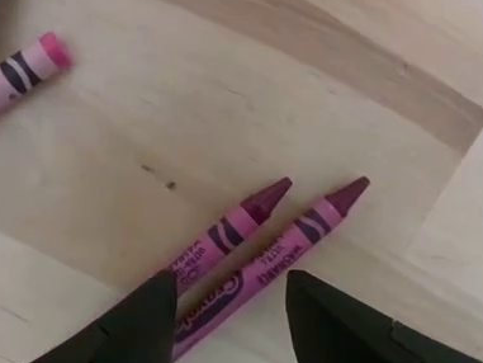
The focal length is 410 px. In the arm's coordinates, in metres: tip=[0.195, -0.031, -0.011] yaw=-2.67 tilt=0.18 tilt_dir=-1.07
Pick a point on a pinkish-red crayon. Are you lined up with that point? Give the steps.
Pinkish-red crayon: pixel (227, 235)
Going straight down, the gripper lands at: (233, 280)
Offset right in the picture: about -0.002 m
Offset up in the picture: about 0.013 m
Picture right, in the arm's axes = (cos(yaw), sin(yaw)) = (cos(-2.67), sin(-2.67)) = (-0.891, -0.454)
Picture up, in the arm's axes = (-sin(yaw), cos(yaw)) = (0.454, -0.891)
Move = offset right * picture right + offset up * picture up = -0.002 * (-0.891, -0.454) + 0.013 * (0.454, -0.891) = (0.008, -0.011) m
New position = tip + move = (0.195, -0.031) + (0.008, -0.011) = (0.203, -0.042) m
Distance to move = sqrt(0.008^2 + (-0.011)^2) = 0.014 m
Lined up (within 0.02 m)? 0.014 < 0.02, so yes
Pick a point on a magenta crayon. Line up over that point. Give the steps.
Magenta crayon: pixel (315, 225)
Going straight down, the gripper lands at: (233, 280)
Offset right in the picture: about 0.021 m
Offset up in the picture: about 0.016 m
Picture right, in the arm's axes = (cos(yaw), sin(yaw)) = (cos(-2.67), sin(-2.67)) = (-0.891, -0.454)
Picture up, in the arm's axes = (-sin(yaw), cos(yaw)) = (0.454, -0.891)
Move = offset right * picture right + offset up * picture up = 0.021 * (-0.891, -0.454) + 0.016 * (0.454, -0.891) = (-0.011, -0.024) m
New position = tip + move = (0.195, -0.031) + (-0.011, -0.024) = (0.184, -0.055) m
Distance to move = sqrt((-0.011)^2 + (-0.024)^2) = 0.026 m
Lined up already (within 0.02 m)? 0.026 >= 0.02, so no
